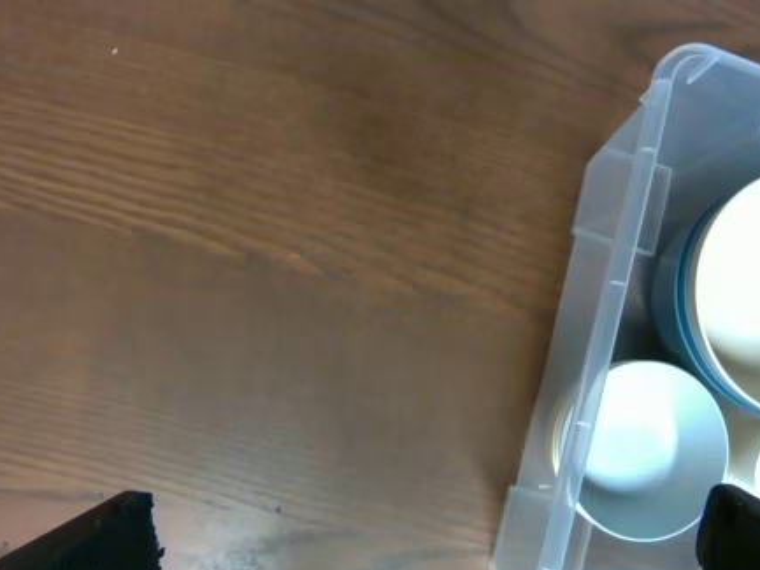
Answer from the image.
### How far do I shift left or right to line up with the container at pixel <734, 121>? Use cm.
22.0 centimeters to the right

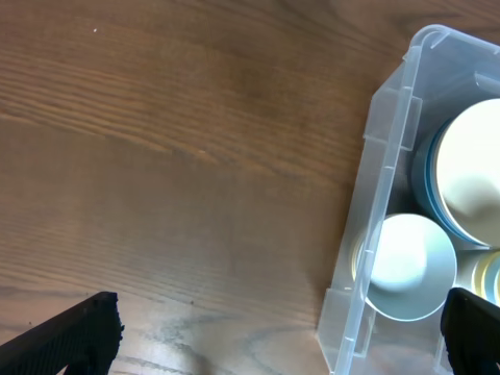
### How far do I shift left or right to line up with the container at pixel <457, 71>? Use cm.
21.4 centimeters to the right

